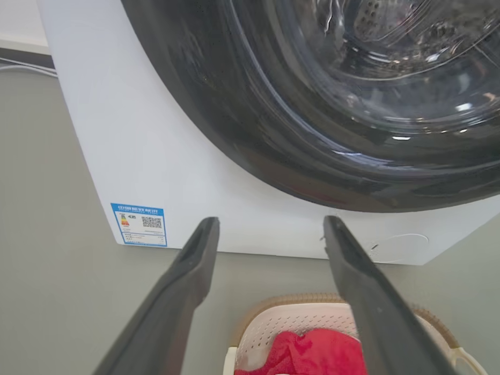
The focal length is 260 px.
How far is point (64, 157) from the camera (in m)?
0.54
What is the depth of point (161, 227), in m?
0.38
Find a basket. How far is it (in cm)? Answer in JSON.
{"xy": [301, 313], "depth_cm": 33.3}
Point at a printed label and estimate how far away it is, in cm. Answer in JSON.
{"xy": [139, 219], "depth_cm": 36.3}
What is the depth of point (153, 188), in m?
0.32
